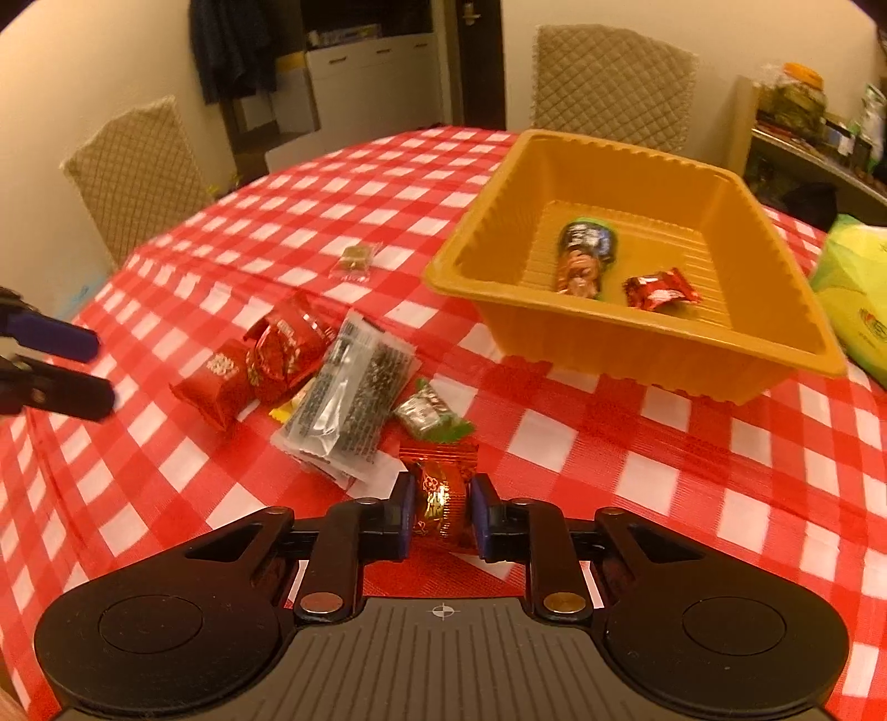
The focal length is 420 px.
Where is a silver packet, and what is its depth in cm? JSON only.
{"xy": [348, 400], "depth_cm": 18.9}
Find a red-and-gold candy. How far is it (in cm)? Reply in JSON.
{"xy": [440, 488], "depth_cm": 13.4}
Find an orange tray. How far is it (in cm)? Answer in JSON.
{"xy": [637, 355], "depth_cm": 18.9}
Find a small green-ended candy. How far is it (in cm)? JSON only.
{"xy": [429, 414], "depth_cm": 19.6}
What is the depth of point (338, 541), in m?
0.076
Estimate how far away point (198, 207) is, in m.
1.127
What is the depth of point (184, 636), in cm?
4.2
